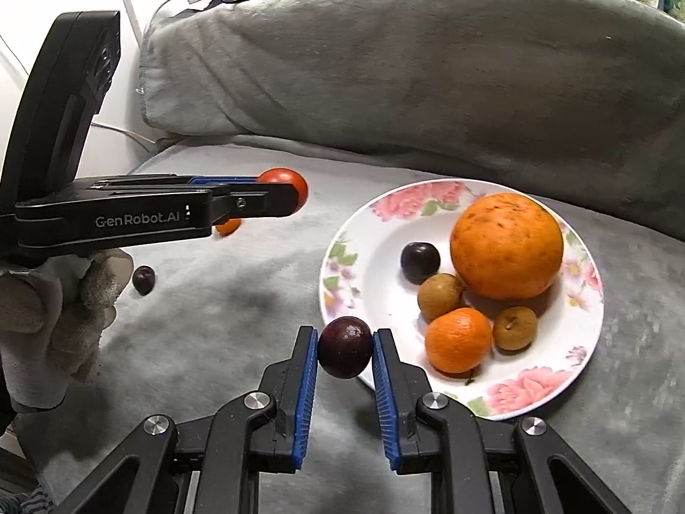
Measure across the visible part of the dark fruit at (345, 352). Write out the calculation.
Physical span ≈ 2.4 cm
Opposite edges: (345, 316), (345, 378)
Apparent span = 378 − 316 = 62 px
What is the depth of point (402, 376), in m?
0.090
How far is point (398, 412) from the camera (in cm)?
7.5
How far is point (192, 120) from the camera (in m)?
0.411
